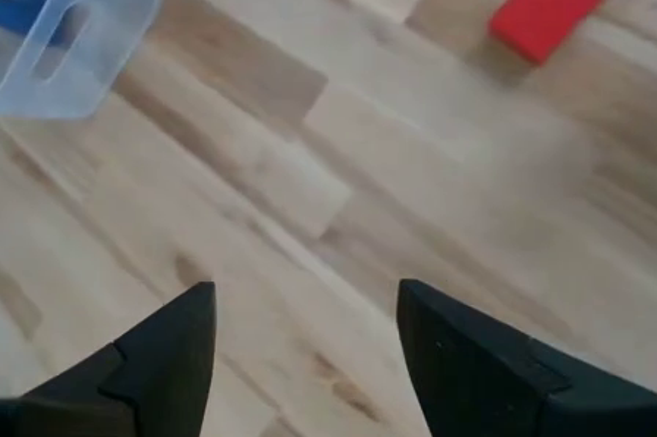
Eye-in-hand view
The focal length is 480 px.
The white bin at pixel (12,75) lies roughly 25 cm from the fingertips.
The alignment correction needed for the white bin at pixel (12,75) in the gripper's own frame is 16 cm left and 4 cm up.
